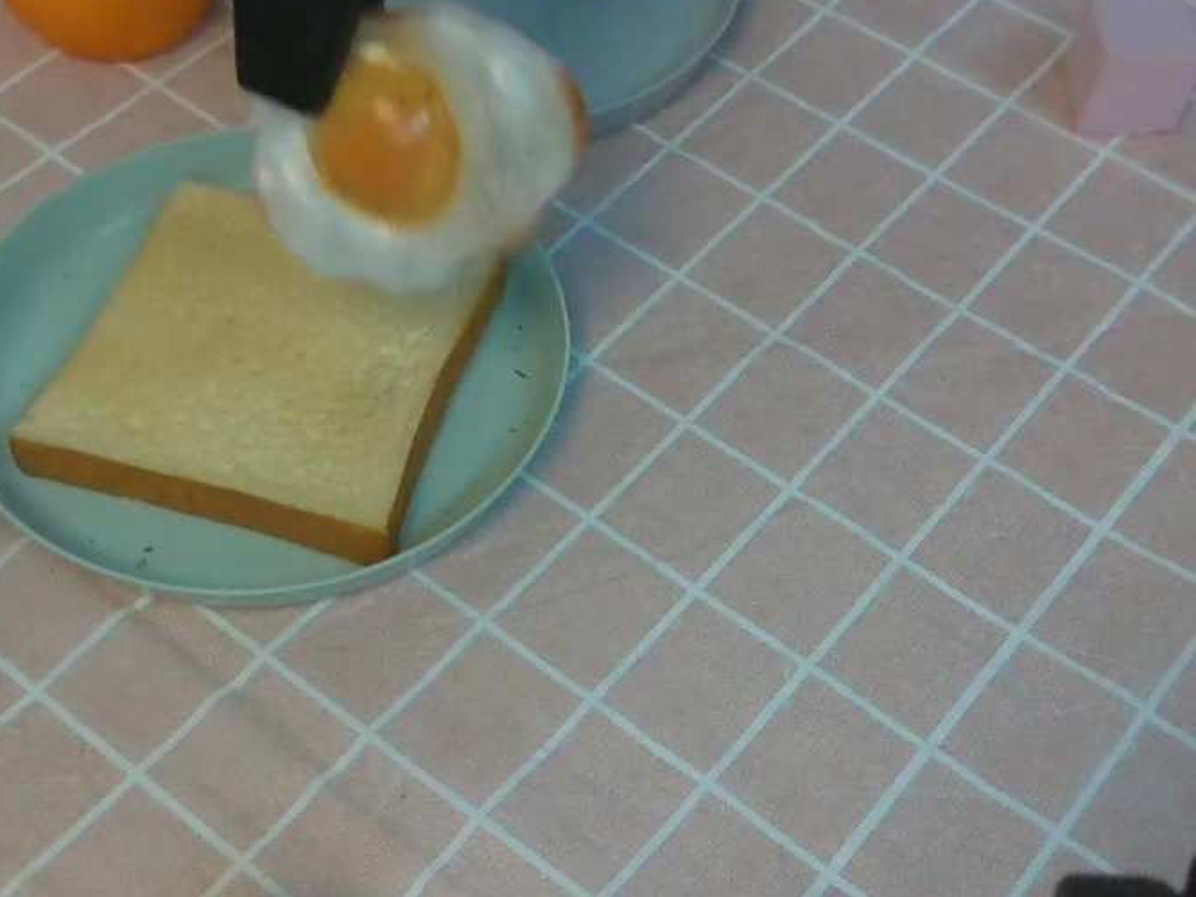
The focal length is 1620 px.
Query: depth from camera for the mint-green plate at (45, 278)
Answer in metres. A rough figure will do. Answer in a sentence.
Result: From the viewpoint of this photo, the mint-green plate at (45, 278) is 0.53 metres away.
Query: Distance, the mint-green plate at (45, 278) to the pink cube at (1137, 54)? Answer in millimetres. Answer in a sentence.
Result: Going straight from the mint-green plate at (45, 278) to the pink cube at (1137, 54) covers 371 millimetres.
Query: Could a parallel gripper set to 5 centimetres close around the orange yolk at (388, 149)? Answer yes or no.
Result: Yes
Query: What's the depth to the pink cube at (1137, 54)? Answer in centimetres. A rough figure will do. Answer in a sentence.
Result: From where the picture was taken, the pink cube at (1137, 54) is about 55 centimetres away.
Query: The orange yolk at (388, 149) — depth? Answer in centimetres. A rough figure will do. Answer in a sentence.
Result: The estimated depth of the orange yolk at (388, 149) from the camera is 41 centimetres.
